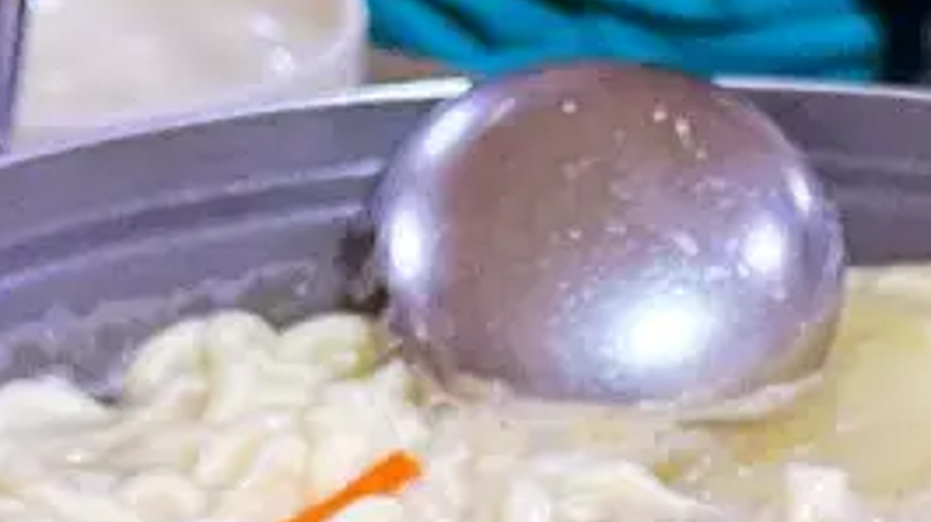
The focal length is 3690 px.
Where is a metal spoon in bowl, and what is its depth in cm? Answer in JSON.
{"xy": [607, 239], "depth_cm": 67.3}
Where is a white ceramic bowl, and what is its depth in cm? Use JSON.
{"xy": [82, 36], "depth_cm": 78.8}
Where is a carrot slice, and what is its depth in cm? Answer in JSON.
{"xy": [306, 520], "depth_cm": 63.7}
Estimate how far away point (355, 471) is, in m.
0.646
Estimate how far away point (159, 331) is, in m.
0.693
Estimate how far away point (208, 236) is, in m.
0.689
